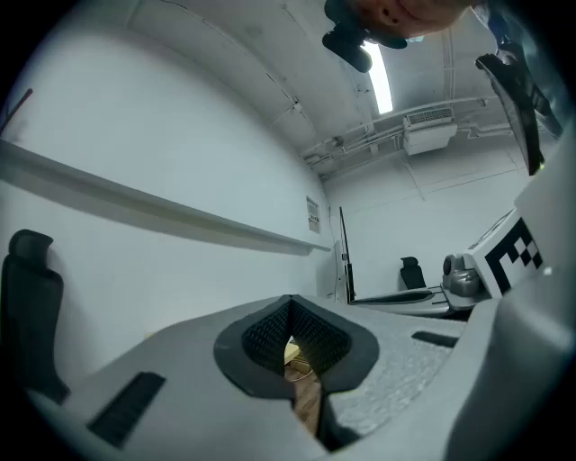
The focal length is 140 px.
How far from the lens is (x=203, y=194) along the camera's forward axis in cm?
79.5

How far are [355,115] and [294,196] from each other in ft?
5.541

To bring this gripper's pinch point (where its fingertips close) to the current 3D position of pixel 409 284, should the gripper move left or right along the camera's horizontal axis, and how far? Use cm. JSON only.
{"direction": "right", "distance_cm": 158.4}

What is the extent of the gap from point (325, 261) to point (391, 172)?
2.152m

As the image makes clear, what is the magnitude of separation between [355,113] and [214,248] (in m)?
2.636

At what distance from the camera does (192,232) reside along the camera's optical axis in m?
0.835

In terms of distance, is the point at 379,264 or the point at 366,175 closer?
the point at 379,264

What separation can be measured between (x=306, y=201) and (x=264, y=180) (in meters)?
0.896

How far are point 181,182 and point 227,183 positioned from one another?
346 mm

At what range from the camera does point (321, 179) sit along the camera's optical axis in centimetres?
293.0

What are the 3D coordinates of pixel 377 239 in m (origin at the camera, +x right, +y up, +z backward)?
(1.580, -0.187, -2.163)

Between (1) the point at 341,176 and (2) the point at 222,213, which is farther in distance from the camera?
(1) the point at 341,176

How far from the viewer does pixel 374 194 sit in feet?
7.569

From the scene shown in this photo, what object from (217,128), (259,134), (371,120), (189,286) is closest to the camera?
(189,286)

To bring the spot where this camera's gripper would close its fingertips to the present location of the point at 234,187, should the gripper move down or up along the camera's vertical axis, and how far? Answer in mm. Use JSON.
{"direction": "up", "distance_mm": 386}

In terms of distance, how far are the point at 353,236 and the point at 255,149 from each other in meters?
2.171

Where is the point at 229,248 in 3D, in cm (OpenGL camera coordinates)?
(-48.2, -16.1, -106.2)

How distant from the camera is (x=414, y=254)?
1751 millimetres

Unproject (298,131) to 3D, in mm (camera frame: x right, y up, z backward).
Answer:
(155, 1566, -1881)

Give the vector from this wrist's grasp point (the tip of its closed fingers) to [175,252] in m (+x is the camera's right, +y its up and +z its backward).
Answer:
(-0.729, -0.095, -0.610)

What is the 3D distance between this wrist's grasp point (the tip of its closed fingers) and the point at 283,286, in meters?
1.511

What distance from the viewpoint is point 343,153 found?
221.7 cm

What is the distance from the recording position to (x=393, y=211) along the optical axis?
2064mm

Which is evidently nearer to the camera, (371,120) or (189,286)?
(189,286)

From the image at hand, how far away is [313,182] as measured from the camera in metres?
2.521

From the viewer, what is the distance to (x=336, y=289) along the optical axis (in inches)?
88.66

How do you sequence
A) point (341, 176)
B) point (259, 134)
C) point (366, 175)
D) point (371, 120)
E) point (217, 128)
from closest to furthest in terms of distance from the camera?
1. point (217, 128)
2. point (259, 134)
3. point (371, 120)
4. point (366, 175)
5. point (341, 176)
